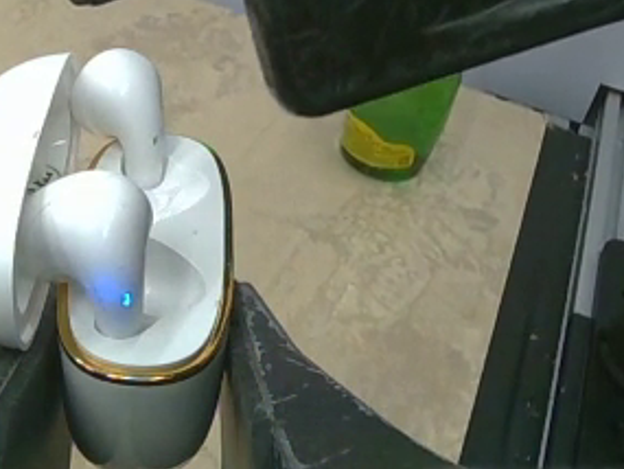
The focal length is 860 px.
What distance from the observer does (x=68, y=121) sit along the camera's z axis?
12.0 centimetres

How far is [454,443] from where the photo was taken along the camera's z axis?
1.446ft

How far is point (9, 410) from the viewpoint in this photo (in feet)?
0.279

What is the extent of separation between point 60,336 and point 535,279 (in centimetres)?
46.5

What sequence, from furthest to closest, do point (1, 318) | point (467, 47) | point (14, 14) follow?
point (14, 14) → point (1, 318) → point (467, 47)

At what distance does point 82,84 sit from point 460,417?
1.191 feet

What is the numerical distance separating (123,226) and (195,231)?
20mm

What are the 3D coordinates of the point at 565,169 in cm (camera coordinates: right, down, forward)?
(18.0, -4.8, 63.9)

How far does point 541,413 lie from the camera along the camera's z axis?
46.8 centimetres

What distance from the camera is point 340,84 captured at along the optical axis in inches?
2.67

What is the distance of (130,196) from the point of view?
0.340 feet

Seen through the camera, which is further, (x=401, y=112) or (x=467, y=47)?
(x=401, y=112)

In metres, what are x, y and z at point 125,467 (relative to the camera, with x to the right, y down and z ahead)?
(-0.025, 0.031, 0.113)

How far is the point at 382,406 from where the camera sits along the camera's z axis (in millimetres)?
447

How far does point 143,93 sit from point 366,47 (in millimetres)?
68

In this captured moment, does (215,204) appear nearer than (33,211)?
No

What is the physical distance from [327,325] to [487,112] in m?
0.269

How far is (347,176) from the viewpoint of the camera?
57.7 centimetres

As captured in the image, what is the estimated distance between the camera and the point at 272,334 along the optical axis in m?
0.115

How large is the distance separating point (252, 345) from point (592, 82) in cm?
65.9

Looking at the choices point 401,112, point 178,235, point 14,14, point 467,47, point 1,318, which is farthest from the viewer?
point 14,14

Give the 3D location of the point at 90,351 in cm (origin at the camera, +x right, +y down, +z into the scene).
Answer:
(-2.7, 1.4, 10.3)
